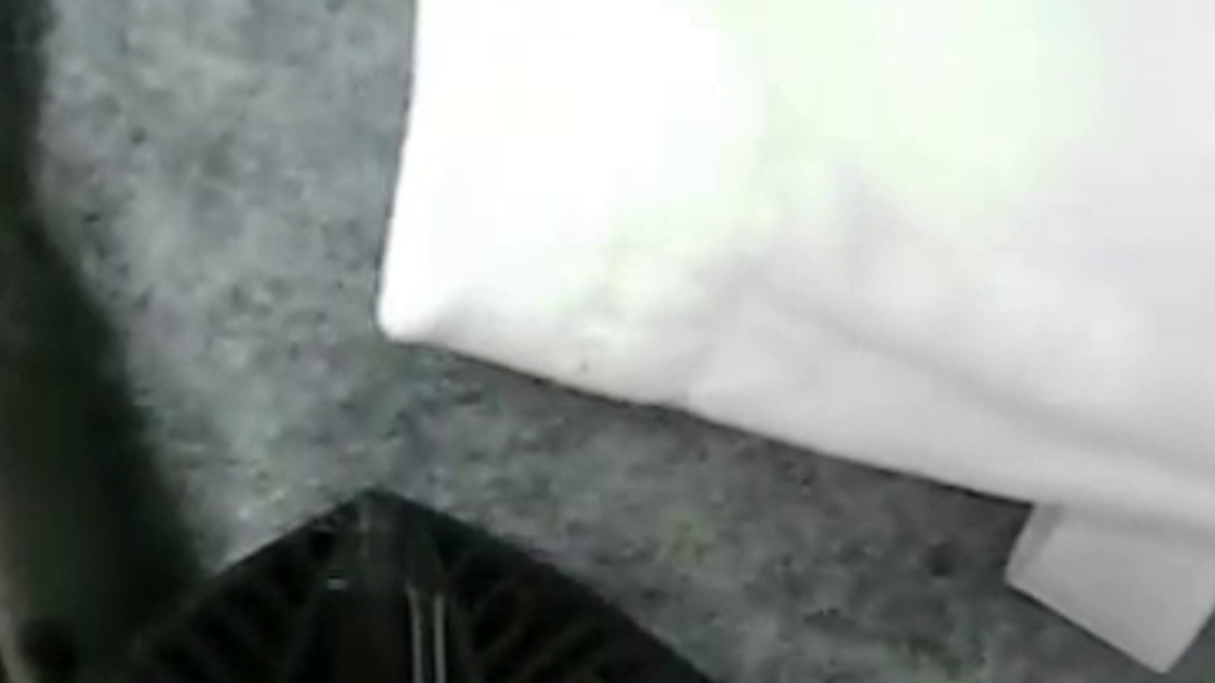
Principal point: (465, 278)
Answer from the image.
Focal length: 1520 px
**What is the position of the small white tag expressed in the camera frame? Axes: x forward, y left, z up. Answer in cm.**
(11.4, -4.9, -2.2)

